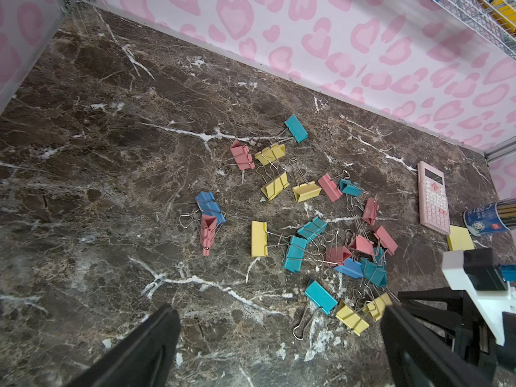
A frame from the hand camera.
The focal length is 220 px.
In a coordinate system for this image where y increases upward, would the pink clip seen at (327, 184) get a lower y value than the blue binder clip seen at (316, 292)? No
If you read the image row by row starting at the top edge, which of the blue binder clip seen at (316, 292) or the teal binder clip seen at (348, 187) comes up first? The teal binder clip
